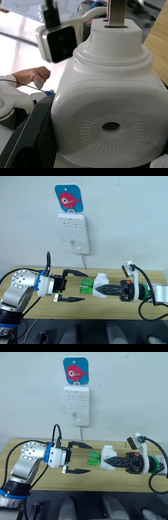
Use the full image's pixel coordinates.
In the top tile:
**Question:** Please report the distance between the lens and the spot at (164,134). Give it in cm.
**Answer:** 7.3 cm

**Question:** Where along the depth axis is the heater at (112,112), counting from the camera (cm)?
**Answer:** 6.9 cm

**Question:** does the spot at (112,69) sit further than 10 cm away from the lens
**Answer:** No

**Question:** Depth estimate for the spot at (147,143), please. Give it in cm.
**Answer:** 7.7 cm

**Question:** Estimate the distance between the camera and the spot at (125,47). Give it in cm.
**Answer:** 6.5 cm

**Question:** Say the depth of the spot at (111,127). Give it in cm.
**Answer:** 7.7 cm

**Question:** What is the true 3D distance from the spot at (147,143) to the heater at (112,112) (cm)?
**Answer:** 2.6 cm

